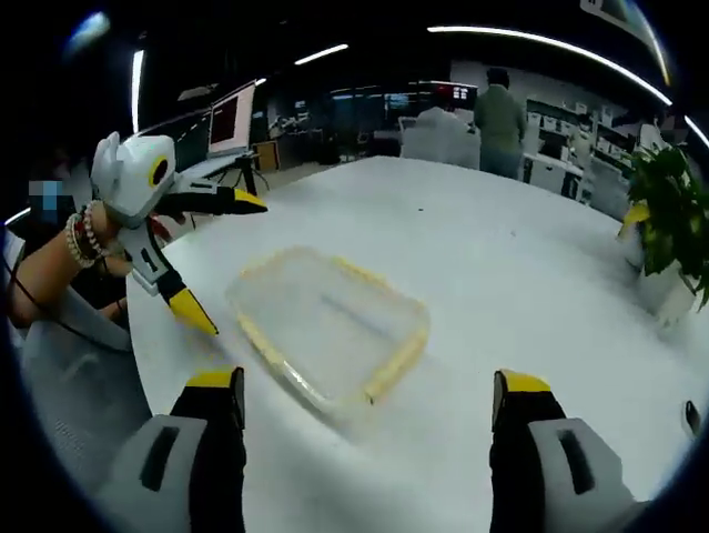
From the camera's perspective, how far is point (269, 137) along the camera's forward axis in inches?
200.86

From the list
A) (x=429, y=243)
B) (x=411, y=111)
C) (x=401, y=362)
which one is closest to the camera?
(x=401, y=362)

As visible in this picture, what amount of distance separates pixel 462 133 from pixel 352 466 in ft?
5.05

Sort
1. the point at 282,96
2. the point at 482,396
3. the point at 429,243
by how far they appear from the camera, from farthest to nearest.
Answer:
the point at 282,96, the point at 429,243, the point at 482,396

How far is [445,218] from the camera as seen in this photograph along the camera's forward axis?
0.46 m

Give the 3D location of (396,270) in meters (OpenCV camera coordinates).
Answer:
(0.059, 0.005, 0.327)

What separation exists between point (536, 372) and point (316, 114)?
5.86m

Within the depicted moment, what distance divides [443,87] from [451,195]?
3.13 metres

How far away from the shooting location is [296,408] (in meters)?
0.18

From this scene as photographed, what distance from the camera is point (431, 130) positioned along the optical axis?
1.21 metres

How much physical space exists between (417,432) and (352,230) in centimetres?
35.3

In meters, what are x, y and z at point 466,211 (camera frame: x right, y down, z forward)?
(0.257, -0.128, 0.488)

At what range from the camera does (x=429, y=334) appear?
9.16 inches

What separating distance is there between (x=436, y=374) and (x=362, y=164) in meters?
0.93

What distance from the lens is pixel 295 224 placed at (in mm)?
478

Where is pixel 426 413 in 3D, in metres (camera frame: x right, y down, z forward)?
(0.060, 0.124, 0.163)

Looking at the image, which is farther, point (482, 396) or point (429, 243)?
point (429, 243)

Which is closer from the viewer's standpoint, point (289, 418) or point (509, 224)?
point (289, 418)

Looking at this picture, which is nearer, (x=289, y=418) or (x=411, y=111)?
(x=289, y=418)

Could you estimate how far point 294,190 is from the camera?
2.301ft

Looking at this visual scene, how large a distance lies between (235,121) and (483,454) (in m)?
0.94

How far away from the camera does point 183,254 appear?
1.414 ft

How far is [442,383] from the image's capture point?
0.18 meters
